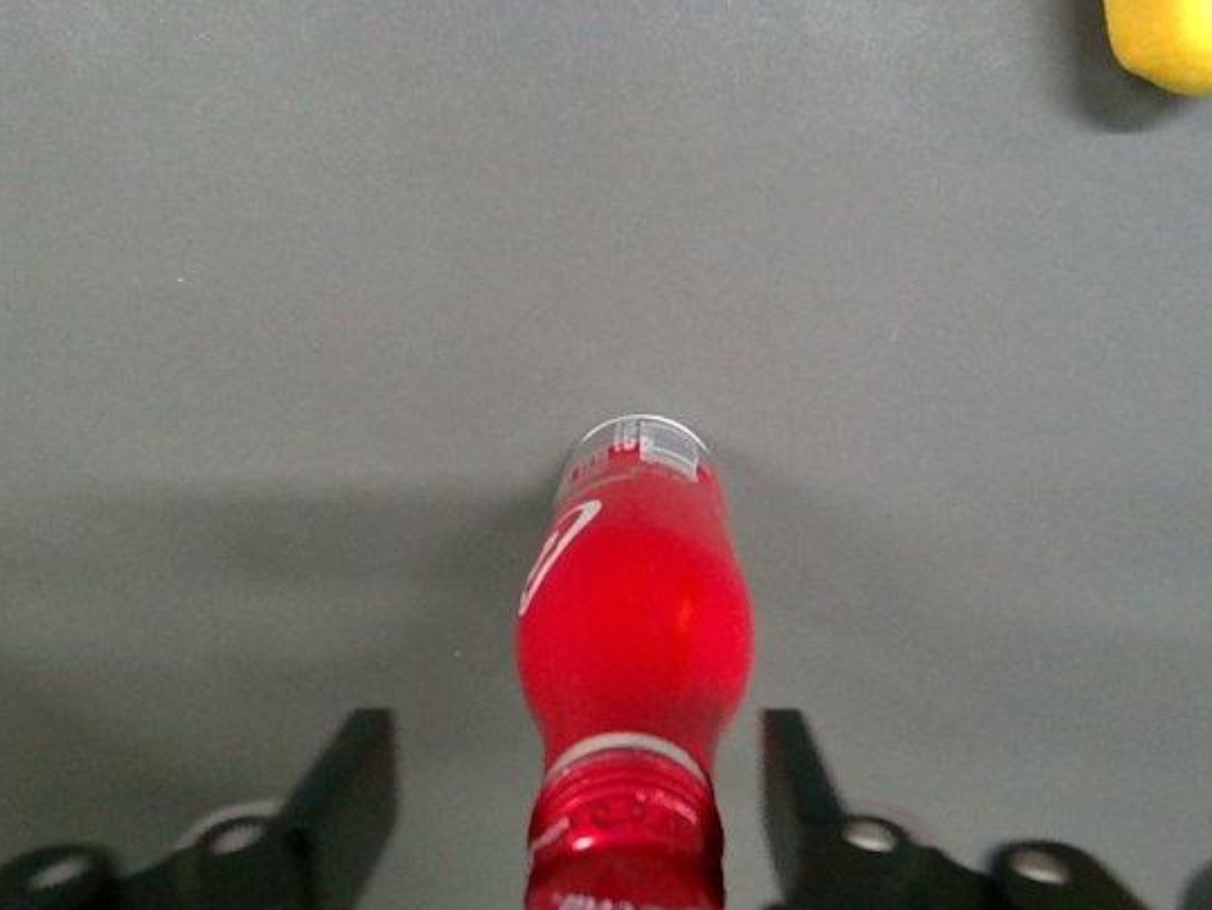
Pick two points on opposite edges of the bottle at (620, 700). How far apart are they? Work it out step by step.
Actual size: about 4.2 cm
Edge pixels: (526, 700), (740, 700)
Apparent size = 740 - 526 = 214 px
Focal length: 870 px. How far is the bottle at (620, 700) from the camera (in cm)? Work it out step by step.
Distance from the camera = focal length * actual size / apparent size = 870 * 4.2 / 214 = 17.1 cm
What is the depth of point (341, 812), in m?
0.123
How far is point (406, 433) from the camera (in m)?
0.283
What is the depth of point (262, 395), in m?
0.280
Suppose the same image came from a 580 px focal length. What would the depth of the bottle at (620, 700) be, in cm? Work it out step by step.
Distance from the camera = focal length * actual size / apparent size = 580 * 4.2 / 214 = 11.4 cm
